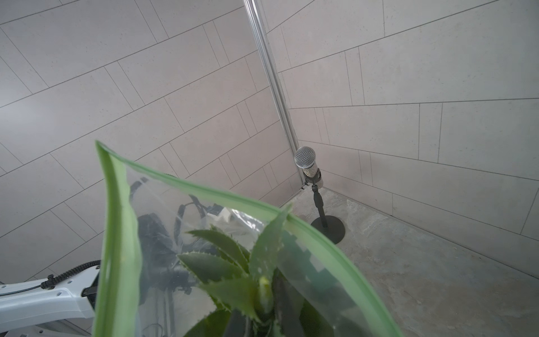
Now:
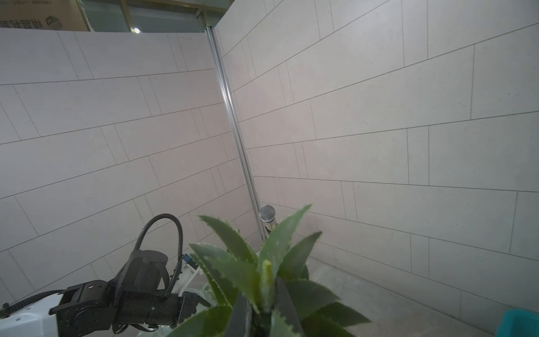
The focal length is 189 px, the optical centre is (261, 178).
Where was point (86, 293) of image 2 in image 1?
moved
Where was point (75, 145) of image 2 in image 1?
[86, 93]
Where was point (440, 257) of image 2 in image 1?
out of view
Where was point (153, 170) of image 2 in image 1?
[174, 113]
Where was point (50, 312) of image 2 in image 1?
moved
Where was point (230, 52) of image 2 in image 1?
out of view
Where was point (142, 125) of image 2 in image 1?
[149, 58]
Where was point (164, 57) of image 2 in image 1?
out of view
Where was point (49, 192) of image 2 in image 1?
[79, 147]
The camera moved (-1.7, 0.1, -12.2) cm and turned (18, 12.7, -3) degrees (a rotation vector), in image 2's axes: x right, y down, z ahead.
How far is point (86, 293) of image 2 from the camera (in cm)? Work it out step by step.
Match in image 1: it moved, so can't triangulate
Depth ≈ 32.8 cm
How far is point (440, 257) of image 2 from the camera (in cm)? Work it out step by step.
Match in image 1: out of view, so can't triangulate
Depth ≈ 46.2 cm
